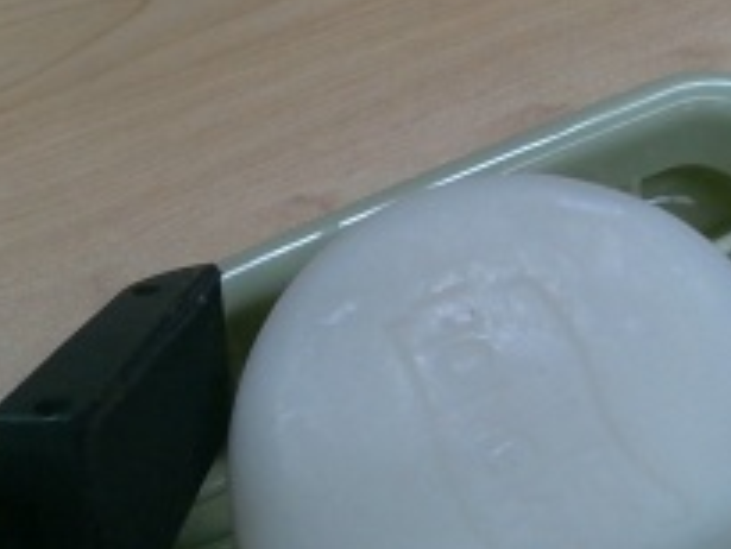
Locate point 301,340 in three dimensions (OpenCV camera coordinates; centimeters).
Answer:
(-0.6, 0.6, 7.4)

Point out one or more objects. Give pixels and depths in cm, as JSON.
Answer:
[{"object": "green soap dish", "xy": [722, 126], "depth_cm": 11.6}]

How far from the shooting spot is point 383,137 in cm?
15.3

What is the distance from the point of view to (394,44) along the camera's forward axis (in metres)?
0.161

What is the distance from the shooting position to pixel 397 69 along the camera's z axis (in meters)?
0.159

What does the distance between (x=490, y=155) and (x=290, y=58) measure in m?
0.064

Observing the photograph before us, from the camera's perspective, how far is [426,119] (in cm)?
15.4

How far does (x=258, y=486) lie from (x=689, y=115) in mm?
87

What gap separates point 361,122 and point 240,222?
0.031 m

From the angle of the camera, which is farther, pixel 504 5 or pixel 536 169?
pixel 504 5

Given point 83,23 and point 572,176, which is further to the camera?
point 83,23

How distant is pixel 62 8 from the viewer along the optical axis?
169 millimetres

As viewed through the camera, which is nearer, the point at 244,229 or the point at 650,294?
the point at 650,294

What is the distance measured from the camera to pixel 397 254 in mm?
75

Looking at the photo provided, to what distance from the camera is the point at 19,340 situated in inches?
5.56

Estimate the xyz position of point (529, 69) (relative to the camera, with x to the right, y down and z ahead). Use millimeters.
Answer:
(34, -42, 157)

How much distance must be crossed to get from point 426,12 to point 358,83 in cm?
2.3

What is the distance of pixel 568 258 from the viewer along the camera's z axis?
73mm
